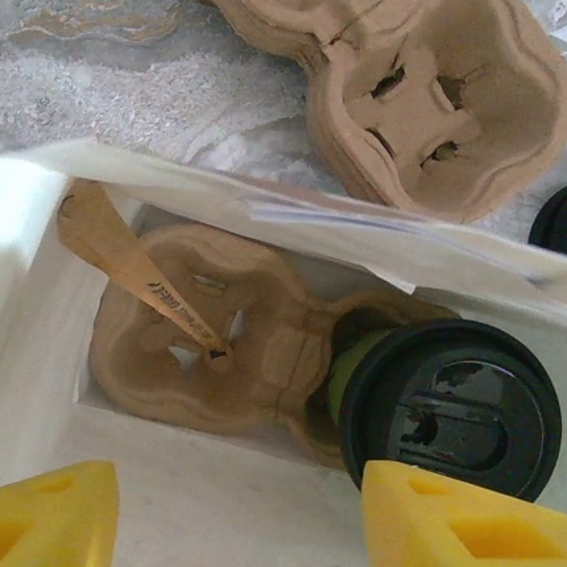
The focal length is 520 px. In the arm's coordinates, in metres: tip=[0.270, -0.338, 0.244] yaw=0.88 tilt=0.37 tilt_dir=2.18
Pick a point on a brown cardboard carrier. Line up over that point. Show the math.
Brown cardboard carrier: pixel (441, 90)
Going straight down, the gripper lands at: (201, 321)
Gap right in the image ≈ 0.127 m
Gap up in the image ≈ 0.127 m
Image right, in the arm's axes = (cos(yaw), sin(yaw)) = (cos(0.88), sin(0.88)) = (0.637, 0.771)
Image up, in the arm's axes = (-sin(yaw), cos(yaw)) = (-0.771, 0.637)
Move = gap right · image right + gap up · image up = 0.127 · (0.637, 0.771) + 0.127 · (-0.771, 0.637) = (-0.017, 0.179) m
New position = tip + move = (0.270, -0.338) + (-0.017, 0.179) = (0.253, -0.159) m
Length of the move = √((-0.017)² + 0.179²) = 0.180 m
Lined up before moving (within 0.02 m)? 0.180 ≥ 0.02, so no
